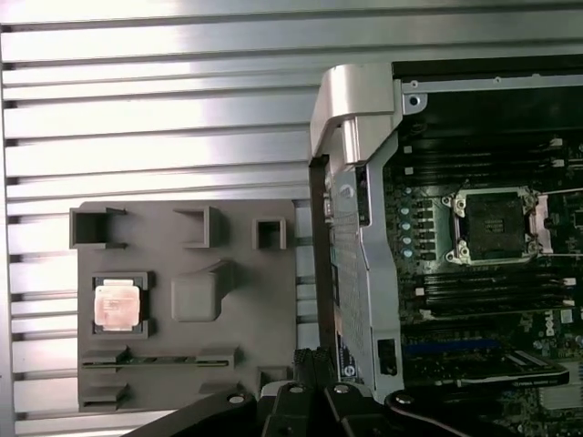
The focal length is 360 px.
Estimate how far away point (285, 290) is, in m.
0.365
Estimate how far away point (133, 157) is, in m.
0.371
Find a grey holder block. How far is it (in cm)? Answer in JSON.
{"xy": [199, 291], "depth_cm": 22.4}
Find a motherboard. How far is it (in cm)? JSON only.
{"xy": [485, 208], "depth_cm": 35.5}
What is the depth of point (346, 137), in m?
0.215
